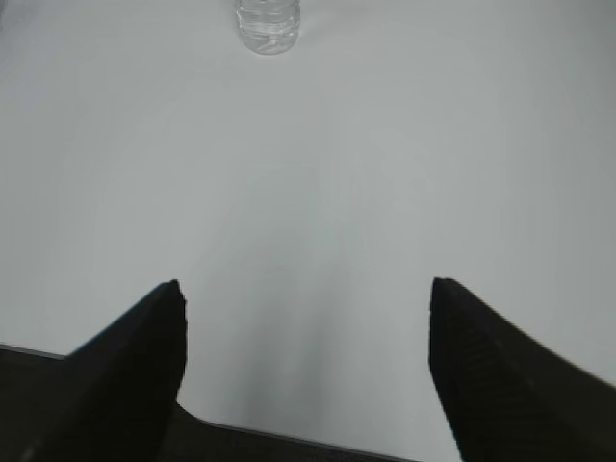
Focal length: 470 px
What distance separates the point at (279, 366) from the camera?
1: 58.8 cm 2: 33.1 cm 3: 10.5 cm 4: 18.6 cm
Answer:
2
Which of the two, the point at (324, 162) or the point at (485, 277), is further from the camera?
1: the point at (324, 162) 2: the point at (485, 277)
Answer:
1
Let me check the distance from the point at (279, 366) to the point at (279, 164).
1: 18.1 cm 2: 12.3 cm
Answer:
1
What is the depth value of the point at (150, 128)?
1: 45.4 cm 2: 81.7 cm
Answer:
1
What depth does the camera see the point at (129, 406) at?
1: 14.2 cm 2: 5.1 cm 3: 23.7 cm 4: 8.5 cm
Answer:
4
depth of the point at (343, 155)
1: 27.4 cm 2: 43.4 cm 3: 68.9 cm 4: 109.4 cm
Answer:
2
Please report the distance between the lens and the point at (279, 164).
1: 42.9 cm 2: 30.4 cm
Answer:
1
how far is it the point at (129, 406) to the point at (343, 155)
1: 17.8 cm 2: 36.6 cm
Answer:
2
